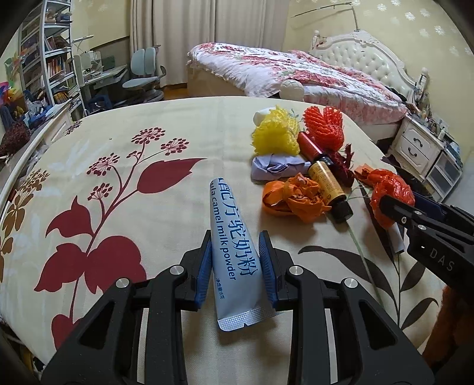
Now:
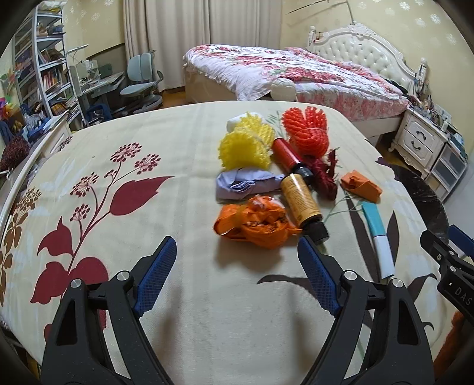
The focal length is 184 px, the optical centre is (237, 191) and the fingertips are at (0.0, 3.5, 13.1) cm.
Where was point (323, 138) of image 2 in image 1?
[341, 134]
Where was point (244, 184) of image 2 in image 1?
[280, 167]
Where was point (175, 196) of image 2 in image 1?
[210, 176]
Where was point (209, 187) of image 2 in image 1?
[243, 169]
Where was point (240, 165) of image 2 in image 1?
[273, 151]
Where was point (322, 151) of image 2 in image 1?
[339, 145]
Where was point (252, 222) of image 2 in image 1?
[297, 195]
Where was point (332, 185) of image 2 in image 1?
[351, 173]
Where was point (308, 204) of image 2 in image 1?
[335, 186]
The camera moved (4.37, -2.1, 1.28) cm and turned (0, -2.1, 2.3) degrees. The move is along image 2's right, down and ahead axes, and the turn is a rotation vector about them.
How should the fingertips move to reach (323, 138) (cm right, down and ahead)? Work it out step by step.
In image 1: (341, 134)
Lens distortion: too large to triangulate
Depth: about 20.1 cm
Right of the camera: about 10.6 cm
Down from the camera: about -6.5 cm
From the fingertips = (right, down, depth) - fingertips = (10.6, -6.5, 20.1) - (0.0, 3.5, 13.1) = (10.6, -10.0, 7.0) cm
Between the fingers? no
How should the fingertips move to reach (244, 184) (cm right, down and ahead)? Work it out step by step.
In image 1: (280, 167)
Lens distortion: small
With the camera's turn undone = (280, 167) rotated by (0, 2.1, -2.3) degrees = (286, 165)
Disparity in x = 286 - 244 = 42 px
Pixels from centre = 286 - 237 = 49 px
Depth = (focal length * move right - pixels from centre * move ahead) / disparity = (184 * 4.37 - 49 * 1.28) / 42 = (804.08 - 62.72) / 42 = 741.36 / 42 = 17.7 cm
Right of the camera = (x - centre x) * depth / focal length = (244 - 237) * 17.7 / 184 = 0.7 cm
Down from the camera = (y - centre y) * depth / focal length = (184 - 191) * 17.7 / 184 = -0.7 cm
From the fingertips = (right, down, depth) - fingertips = (0.7, -0.7, 17.7) - (0.0, 3.5, 13.1) = (0.7, -4.2, 4.6) cm
Between the fingers? no
